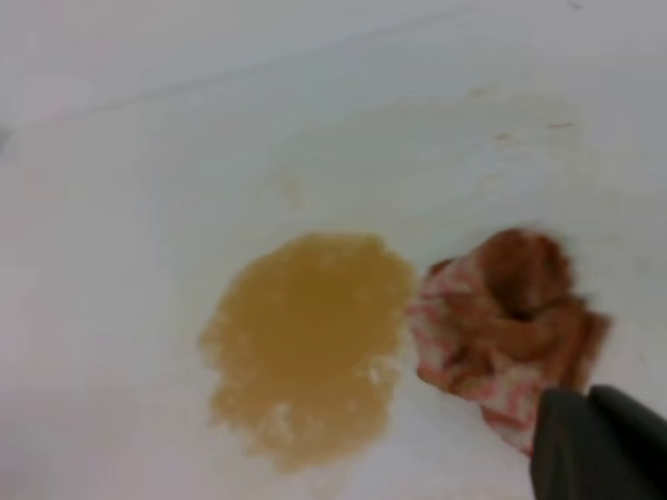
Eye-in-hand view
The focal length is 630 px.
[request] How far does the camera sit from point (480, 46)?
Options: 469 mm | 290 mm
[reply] 469 mm
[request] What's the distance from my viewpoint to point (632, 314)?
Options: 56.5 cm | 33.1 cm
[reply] 33.1 cm
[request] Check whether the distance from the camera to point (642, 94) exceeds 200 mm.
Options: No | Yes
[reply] Yes
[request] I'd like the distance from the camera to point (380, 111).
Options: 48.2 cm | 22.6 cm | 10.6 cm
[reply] 48.2 cm
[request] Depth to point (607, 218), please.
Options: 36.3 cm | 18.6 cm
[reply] 36.3 cm
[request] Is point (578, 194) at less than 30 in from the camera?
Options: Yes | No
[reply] Yes
